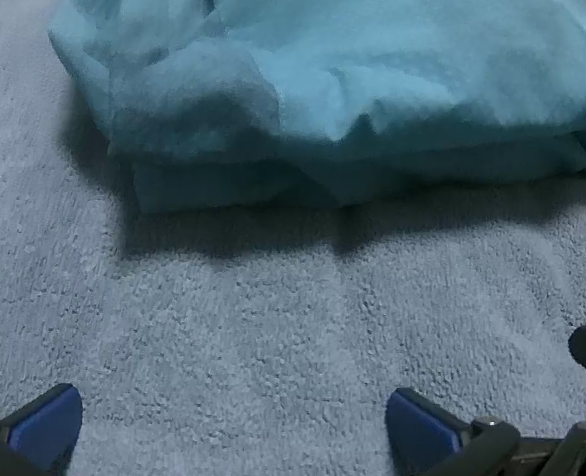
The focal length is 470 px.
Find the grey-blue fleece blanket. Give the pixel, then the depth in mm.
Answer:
(210, 336), 141 mm

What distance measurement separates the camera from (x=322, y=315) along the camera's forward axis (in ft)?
0.494

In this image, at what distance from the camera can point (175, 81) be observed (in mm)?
130

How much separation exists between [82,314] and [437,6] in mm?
172

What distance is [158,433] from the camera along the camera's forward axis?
12.1 centimetres

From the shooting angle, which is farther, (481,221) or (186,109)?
(481,221)

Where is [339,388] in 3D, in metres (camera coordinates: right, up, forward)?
(0.015, -0.045, 0.137)

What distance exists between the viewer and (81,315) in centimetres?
13.9

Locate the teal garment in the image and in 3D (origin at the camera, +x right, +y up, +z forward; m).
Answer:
[348, 46], at (0.021, 0.066, 0.151)

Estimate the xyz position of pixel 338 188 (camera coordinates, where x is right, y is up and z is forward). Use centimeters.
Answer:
(1.6, 1.8, 16.6)

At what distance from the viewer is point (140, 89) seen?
0.429 ft

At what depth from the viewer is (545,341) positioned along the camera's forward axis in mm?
154

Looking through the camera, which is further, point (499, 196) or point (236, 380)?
point (499, 196)

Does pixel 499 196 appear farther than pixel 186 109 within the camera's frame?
Yes

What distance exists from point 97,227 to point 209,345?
6.2cm

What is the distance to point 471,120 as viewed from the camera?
14.9cm

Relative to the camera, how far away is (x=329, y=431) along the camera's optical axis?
12.8 centimetres

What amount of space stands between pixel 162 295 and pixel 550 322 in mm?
143

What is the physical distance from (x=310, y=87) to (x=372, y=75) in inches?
0.86
